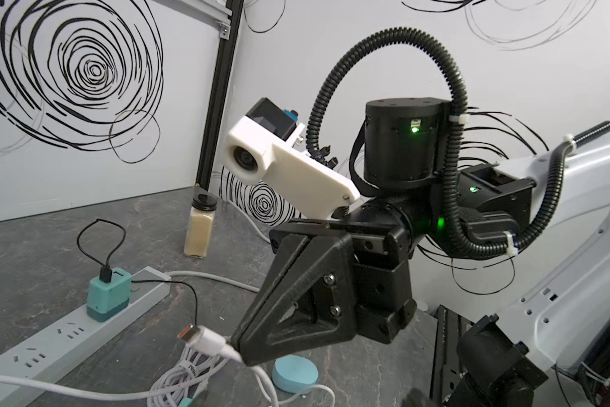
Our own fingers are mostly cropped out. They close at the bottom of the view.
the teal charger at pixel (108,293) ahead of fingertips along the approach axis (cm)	21.5
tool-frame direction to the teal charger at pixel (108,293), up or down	down
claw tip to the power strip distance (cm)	34.7
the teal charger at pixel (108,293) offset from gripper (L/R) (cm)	22.7 left
